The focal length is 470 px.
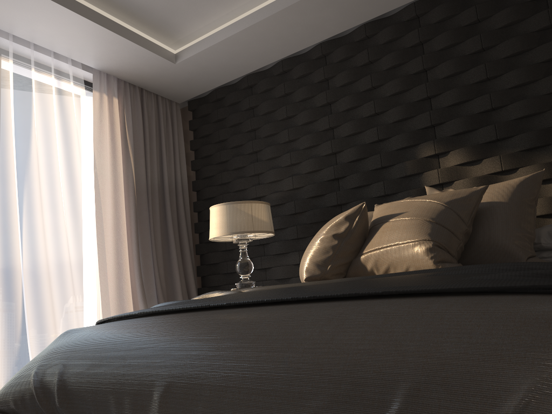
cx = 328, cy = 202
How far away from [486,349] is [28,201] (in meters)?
3.32

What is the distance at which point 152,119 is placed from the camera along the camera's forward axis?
4303 mm

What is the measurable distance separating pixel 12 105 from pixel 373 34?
2521 millimetres

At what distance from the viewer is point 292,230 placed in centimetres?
375

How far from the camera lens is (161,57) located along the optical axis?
12.3ft

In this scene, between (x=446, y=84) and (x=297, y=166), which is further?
(x=297, y=166)

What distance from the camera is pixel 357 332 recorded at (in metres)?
0.96

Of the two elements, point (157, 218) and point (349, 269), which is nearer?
point (349, 269)

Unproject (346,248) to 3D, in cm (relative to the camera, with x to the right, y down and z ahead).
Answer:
(9, 22, 222)

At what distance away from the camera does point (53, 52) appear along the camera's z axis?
11.7ft

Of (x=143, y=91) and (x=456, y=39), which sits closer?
(x=456, y=39)

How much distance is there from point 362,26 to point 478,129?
1.22m

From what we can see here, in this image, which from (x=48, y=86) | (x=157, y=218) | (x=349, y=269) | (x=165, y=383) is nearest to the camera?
(x=165, y=383)

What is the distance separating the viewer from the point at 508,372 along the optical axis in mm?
748

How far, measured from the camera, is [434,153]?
3120mm

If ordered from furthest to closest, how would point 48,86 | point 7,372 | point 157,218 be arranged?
point 157,218, point 48,86, point 7,372

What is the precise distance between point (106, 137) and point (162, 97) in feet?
2.88

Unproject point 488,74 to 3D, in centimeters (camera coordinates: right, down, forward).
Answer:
(100, -80, 296)

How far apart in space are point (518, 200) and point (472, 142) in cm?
86

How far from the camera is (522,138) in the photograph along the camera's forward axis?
9.25ft

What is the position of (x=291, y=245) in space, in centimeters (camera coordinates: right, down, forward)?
(-29, 34, 376)

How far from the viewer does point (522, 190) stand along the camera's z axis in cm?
227

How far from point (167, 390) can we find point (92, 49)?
3.17m
